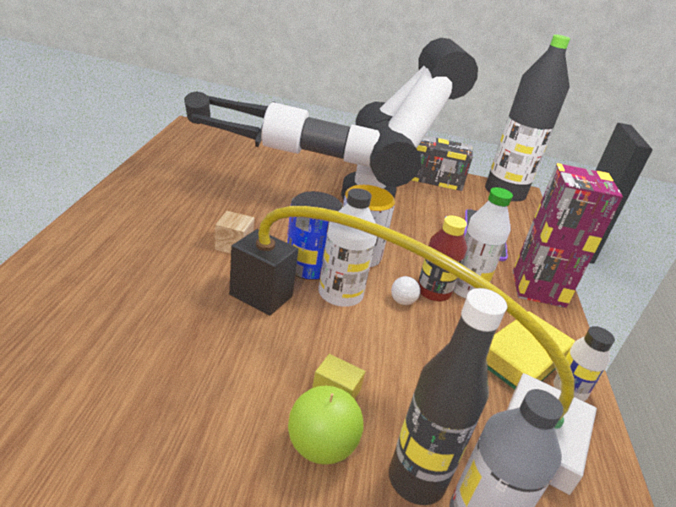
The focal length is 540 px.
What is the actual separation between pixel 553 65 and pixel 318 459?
80.2 cm

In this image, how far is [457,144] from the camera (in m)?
1.091

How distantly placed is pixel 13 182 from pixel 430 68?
1.961m

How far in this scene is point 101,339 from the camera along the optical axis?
62.8 cm

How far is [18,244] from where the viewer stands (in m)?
1.850

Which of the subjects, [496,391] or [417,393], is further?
[496,391]

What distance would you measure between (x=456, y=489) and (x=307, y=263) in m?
0.362

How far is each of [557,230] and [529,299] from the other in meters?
0.124

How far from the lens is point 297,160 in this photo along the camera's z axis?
1102mm

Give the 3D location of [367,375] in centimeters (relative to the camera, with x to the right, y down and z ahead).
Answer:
(3.6, 14.6, 64.2)

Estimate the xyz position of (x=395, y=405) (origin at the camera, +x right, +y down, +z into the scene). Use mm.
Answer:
(66, 173, 611)

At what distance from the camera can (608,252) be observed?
241.6cm

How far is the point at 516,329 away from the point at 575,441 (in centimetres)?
17.4

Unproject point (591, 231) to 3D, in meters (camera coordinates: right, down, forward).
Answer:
(0.349, -0.030, 0.739)

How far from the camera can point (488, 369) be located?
2.223 ft

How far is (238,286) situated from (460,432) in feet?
1.181

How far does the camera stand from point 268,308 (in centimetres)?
69.5

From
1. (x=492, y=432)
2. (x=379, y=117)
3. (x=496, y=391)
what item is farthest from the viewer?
(x=379, y=117)

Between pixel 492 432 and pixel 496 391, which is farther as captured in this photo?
pixel 496 391

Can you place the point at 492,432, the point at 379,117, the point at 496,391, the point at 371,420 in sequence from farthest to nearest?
1. the point at 379,117
2. the point at 496,391
3. the point at 371,420
4. the point at 492,432

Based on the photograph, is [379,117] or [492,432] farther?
[379,117]

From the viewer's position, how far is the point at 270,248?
67.6 cm

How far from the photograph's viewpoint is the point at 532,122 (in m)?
0.997
